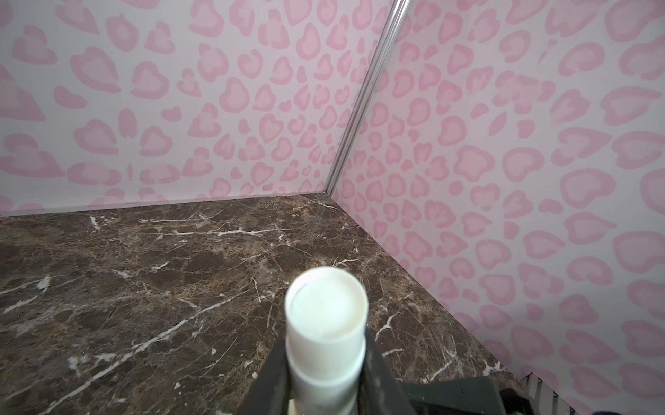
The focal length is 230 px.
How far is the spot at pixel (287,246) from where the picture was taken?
Maybe 56.1 centimeters.
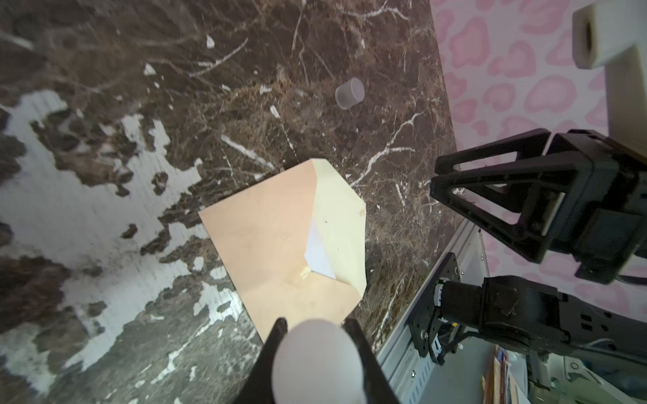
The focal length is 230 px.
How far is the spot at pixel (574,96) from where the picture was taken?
Maybe 42.9 centimeters.
